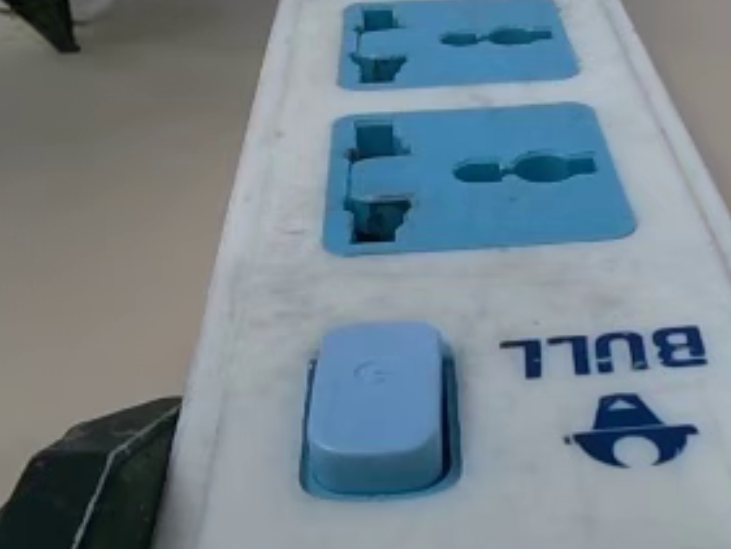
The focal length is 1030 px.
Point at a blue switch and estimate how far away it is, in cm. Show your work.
Position in the image: (378, 415)
Edges: (308, 409), (448, 409)
Apparent size = 448 − 308 = 140 px
Actual size ≈ 1.1 cm
Distance from the camera = focal length × actual size ÷ apparent size = 1030 × 1.1 ÷ 140 = 8.1 cm
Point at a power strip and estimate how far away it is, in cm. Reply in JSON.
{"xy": [516, 503], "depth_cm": 7.7}
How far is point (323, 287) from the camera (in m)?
0.104
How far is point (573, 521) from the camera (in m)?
0.075
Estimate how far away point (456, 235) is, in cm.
11.1
